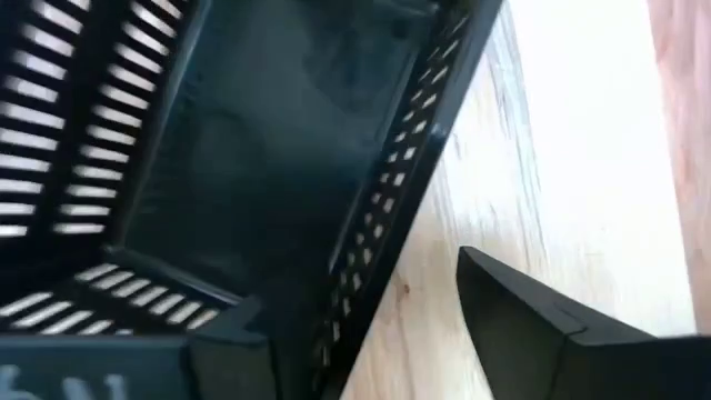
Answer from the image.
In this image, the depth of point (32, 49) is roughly ten centimetres.
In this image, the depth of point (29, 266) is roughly twelve centimetres.
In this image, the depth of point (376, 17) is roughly thirteen centimetres.
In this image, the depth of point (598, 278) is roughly thirteen centimetres.
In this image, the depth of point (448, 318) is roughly thirteen centimetres.
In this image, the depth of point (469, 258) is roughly ten centimetres.
